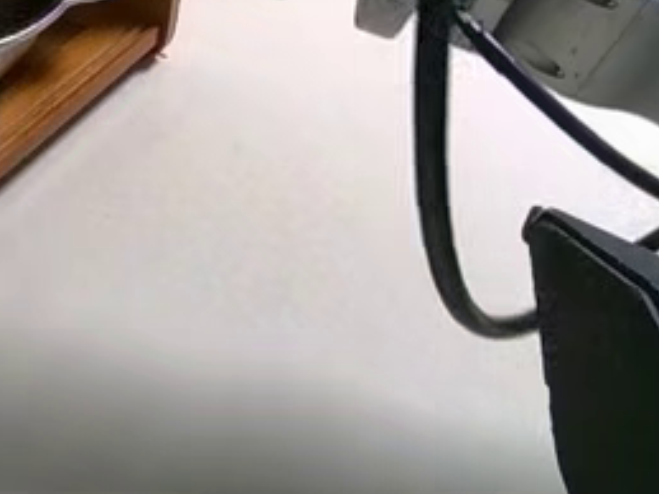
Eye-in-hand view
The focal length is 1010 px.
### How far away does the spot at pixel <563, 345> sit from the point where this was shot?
Depth: 10.7 cm.

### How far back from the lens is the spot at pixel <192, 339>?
The depth is 32.6 cm.

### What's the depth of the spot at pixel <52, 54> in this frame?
It's about 39.2 cm away.

